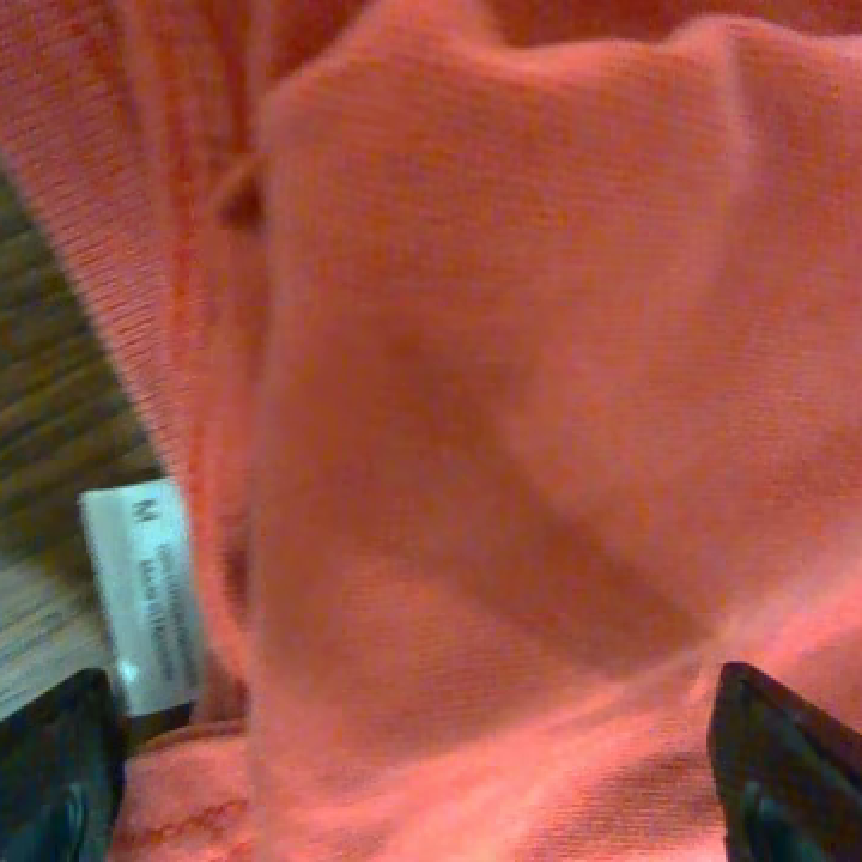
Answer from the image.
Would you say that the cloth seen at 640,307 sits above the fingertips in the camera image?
Yes
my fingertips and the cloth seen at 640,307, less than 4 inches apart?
Yes
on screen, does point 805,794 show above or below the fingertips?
Below
